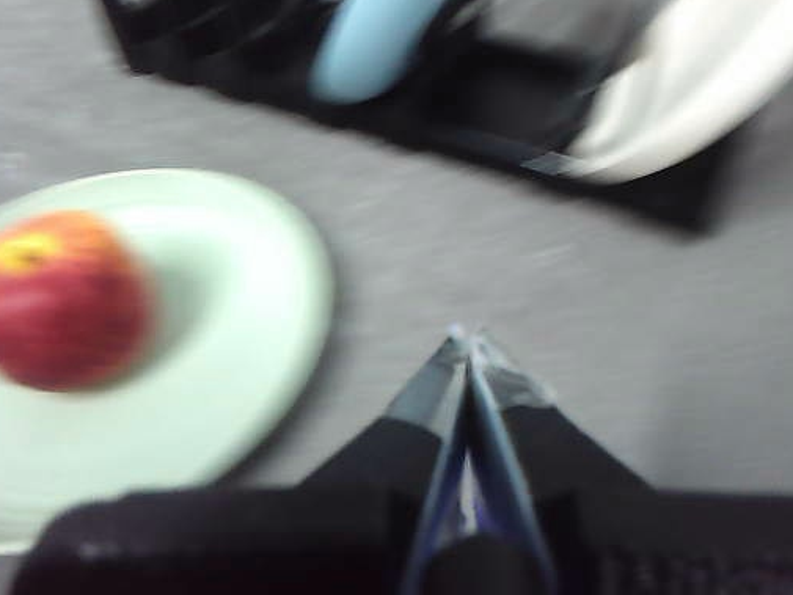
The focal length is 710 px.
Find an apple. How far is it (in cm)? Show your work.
Location: (52, 299)
Opposite edges: (17, 225), (96, 384)
Size in the image = sqrt((96 - 17)^2 + (384 - 225)^2) = 178 px
True size ≈ 7.2 cm
Depth = focal length * true size / size in the image = 710 * 7.2 / 178 = 28.7 cm
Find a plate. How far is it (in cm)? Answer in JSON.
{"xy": [230, 311], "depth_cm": 34.3}
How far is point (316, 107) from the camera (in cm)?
43.2
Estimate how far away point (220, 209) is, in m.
0.37
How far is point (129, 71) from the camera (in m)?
0.48
